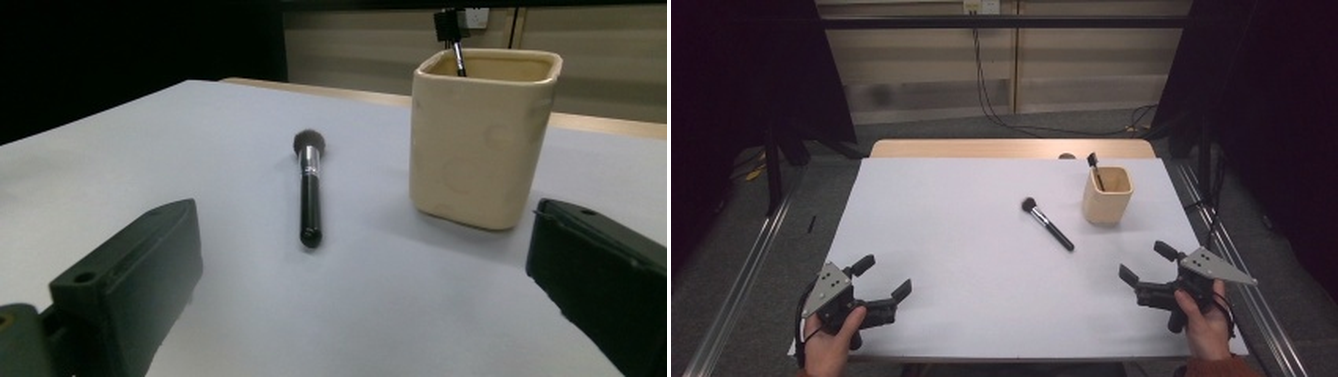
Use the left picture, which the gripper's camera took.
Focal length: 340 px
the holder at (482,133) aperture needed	80 mm
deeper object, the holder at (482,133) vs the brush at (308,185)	the brush
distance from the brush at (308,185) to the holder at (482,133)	142 mm
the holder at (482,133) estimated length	129 mm
